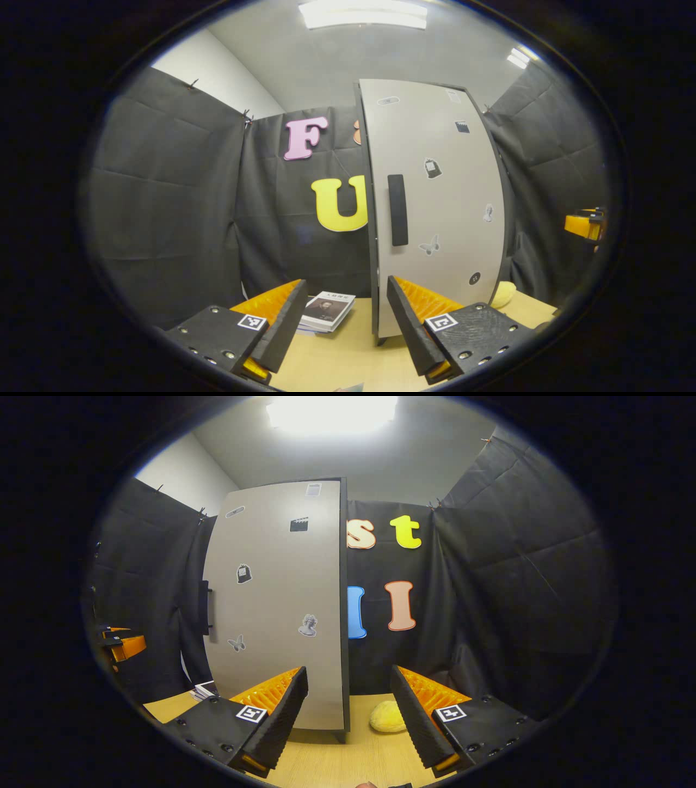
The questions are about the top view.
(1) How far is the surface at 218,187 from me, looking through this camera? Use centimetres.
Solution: Maybe 83.8 cm.
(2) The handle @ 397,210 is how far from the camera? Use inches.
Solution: 14.2 in.
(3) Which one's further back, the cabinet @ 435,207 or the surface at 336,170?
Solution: The surface at 336,170, I'd say.
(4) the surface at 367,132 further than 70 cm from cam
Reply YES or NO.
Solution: NO.
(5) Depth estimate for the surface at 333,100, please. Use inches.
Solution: Somewhere near 97.1 in.
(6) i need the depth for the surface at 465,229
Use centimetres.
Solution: Somewhere near 35.2 cm.
